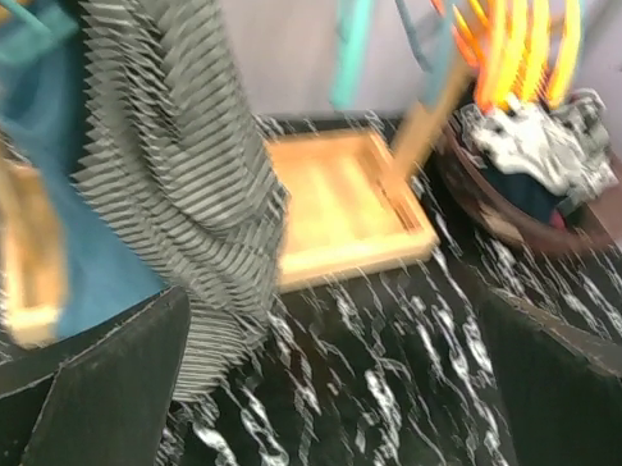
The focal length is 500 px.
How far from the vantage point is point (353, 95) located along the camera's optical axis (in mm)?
934

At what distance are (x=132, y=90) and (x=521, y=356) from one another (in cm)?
35.2

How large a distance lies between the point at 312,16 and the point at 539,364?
75.4 cm

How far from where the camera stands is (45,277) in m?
0.64

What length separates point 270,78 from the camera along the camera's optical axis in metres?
0.84

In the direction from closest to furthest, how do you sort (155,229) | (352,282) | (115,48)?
1. (115,48)
2. (155,229)
3. (352,282)

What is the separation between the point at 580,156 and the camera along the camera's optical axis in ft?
2.62

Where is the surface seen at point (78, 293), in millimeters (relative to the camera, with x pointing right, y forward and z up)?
(-253, 560, -67)

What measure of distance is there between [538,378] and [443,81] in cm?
57.4

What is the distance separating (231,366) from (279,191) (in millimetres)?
241

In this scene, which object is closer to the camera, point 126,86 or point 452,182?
point 126,86

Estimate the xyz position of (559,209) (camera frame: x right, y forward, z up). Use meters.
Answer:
(0.428, 0.827, 0.041)

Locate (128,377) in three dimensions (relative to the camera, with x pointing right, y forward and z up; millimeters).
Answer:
(-39, 108, -31)

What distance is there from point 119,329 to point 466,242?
2.566 ft

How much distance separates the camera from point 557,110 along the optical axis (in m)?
0.80

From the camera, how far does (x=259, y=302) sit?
56.2 cm

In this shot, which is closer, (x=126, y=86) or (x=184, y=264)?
(x=126, y=86)

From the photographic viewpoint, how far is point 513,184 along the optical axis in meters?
0.78

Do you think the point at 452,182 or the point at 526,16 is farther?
the point at 452,182

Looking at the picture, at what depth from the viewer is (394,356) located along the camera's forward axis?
677 millimetres

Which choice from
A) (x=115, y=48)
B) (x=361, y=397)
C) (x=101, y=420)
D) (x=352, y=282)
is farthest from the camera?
(x=352, y=282)

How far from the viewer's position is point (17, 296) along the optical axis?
582 millimetres

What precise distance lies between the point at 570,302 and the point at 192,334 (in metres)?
0.60
